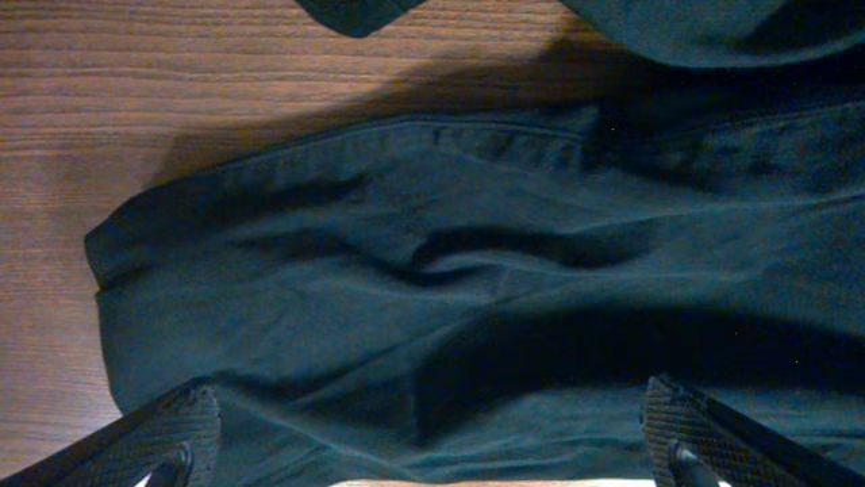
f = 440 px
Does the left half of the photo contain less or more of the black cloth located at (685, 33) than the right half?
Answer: less
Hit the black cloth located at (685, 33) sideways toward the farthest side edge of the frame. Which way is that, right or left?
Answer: left
